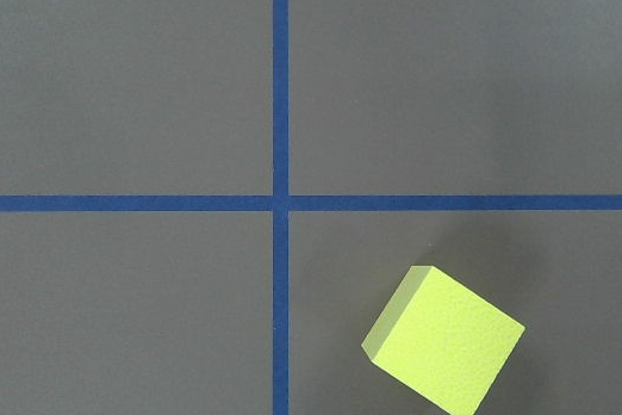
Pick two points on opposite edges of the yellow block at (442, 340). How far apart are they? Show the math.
Actual size ≈ 6.0 cm
Edges: (411, 388), (474, 292)
Size in the image = sqrt((474 - 411)^2 + (388 - 292)^2) = 115 px
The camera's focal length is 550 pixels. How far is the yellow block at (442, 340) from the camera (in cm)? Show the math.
Distance from the camera = focal length * actual size / size in the image = 550 * 6.0 / 115 = 28.7 cm
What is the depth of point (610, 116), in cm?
37.1
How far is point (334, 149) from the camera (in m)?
0.36
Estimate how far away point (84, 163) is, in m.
0.34
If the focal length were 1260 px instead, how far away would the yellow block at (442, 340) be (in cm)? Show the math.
Distance from the camera = focal length * actual size / size in the image = 1260 * 6.0 / 115 = 65.7 cm
